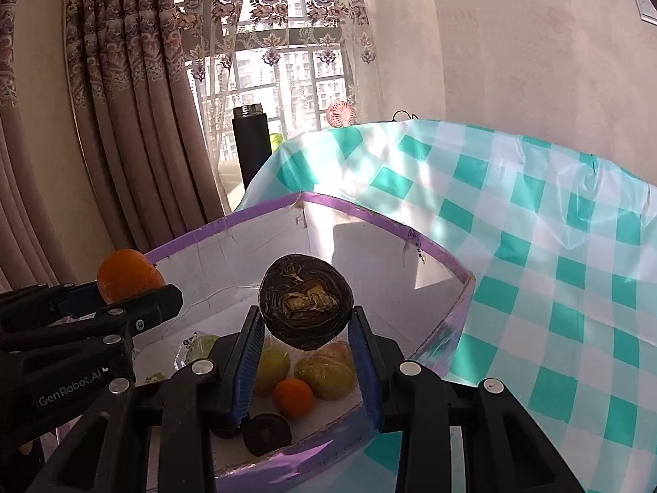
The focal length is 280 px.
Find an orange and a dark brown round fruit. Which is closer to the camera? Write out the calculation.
Orange: pixel (126, 274), depth: about 13.1 cm
Dark brown round fruit: pixel (305, 300), depth: about 11.0 cm
Depths: 11.0 < 13.1
Closer to the camera: dark brown round fruit
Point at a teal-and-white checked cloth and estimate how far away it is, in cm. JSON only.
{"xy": [539, 231], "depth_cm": 34.5}
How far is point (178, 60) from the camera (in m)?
0.585
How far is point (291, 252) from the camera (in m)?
0.382
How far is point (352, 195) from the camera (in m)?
0.392
